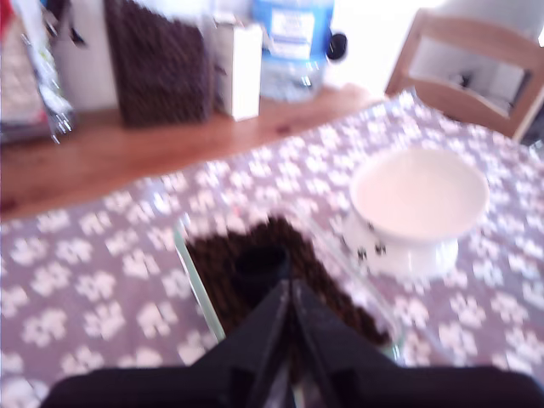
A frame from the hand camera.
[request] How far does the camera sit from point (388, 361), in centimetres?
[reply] ~7.9cm
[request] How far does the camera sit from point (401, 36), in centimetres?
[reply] ~88.1cm
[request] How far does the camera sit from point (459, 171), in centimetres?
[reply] ~35.1cm
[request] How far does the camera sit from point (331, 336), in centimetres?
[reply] ~9.1cm
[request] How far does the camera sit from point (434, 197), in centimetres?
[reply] ~33.9cm
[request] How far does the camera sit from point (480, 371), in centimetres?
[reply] ~5.6cm
